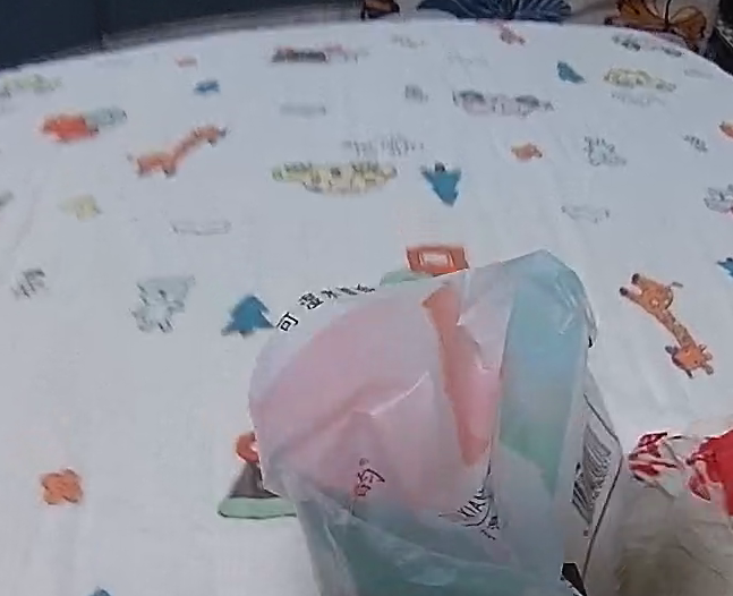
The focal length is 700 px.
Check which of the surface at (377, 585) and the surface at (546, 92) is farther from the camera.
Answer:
surface at (546, 92)
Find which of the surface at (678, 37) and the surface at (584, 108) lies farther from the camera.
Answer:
surface at (678, 37)
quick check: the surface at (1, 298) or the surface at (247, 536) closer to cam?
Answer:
surface at (247, 536)
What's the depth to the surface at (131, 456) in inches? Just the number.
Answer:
7
